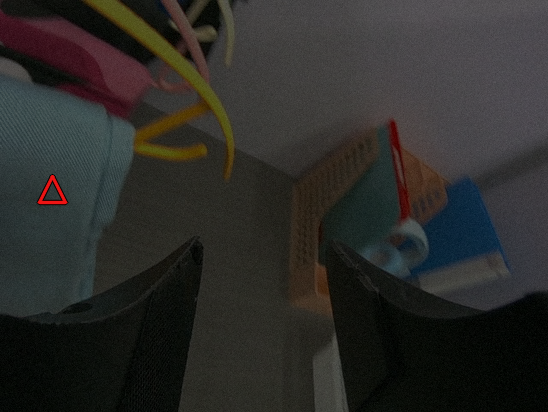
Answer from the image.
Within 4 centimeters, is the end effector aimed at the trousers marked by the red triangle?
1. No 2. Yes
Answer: 1
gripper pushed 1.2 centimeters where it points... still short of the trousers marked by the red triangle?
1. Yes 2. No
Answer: 1
